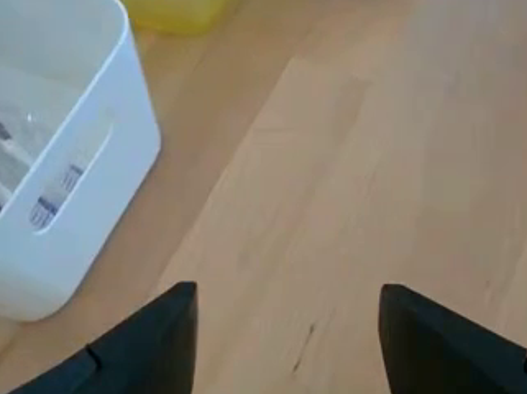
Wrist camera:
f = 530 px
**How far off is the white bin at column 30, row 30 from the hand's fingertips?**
221 millimetres, roughly.

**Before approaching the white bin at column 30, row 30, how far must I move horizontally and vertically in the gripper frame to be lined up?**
Move the gripper 114 millimetres left and 51 millimetres up.

